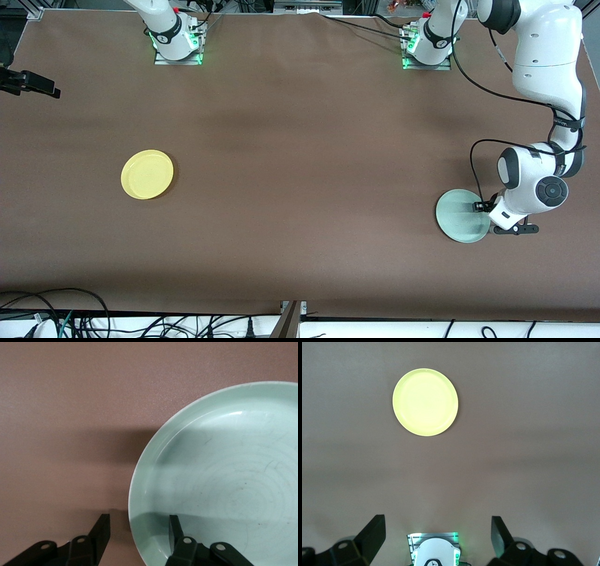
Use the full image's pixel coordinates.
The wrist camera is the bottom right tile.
The alignment correction needed for the yellow plate seen at (425, 402) in the gripper's own frame is 6.2 centimetres to the left and 16.8 centimetres up.
